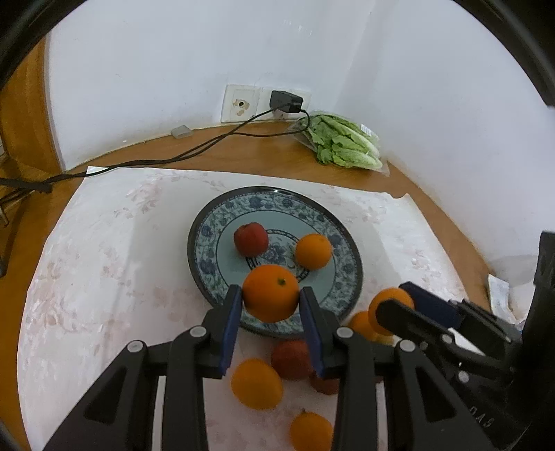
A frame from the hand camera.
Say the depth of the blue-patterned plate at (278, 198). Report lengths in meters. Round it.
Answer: 0.26
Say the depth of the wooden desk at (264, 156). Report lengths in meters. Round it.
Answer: 0.35
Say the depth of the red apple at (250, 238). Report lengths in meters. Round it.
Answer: 0.18
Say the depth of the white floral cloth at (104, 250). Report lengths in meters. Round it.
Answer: 0.17
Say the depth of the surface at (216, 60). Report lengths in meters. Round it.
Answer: 0.28
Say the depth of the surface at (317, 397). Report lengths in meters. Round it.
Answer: 0.13
